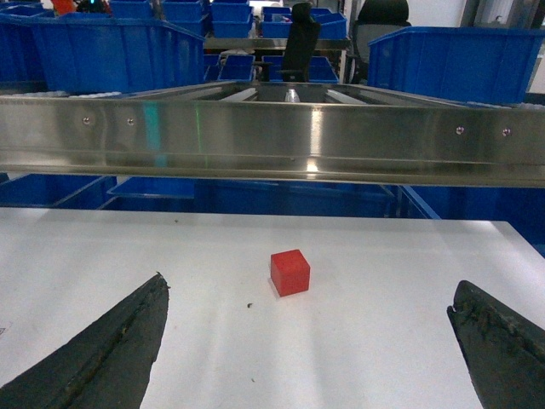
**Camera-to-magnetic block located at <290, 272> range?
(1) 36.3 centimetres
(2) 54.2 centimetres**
1

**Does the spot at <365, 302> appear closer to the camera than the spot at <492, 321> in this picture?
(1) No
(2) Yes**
1

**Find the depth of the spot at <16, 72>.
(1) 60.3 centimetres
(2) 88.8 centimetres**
2

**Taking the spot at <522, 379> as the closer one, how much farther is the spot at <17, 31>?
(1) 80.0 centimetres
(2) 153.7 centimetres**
1

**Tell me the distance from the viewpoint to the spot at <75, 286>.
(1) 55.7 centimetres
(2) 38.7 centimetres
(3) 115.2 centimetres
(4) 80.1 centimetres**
2

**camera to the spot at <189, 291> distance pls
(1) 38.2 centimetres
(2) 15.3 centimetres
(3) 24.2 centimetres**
1

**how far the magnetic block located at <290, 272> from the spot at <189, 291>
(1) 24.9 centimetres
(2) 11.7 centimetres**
2

